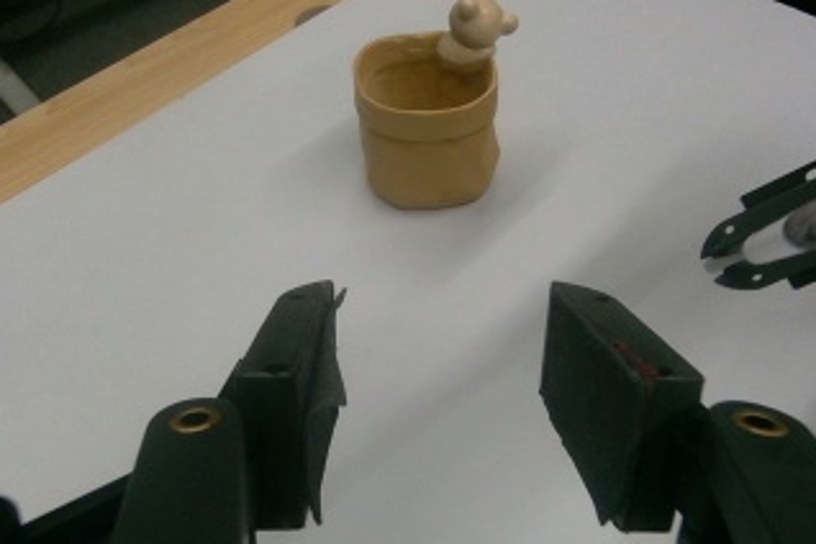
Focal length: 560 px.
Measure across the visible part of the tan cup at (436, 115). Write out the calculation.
True span ≈ 9.7 cm
Opposite edges: (436, 32), (436, 209)
Span in the image = 209 - 32 = 177 px
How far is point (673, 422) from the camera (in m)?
0.073
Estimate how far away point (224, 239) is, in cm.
33.7
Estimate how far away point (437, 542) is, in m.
0.250
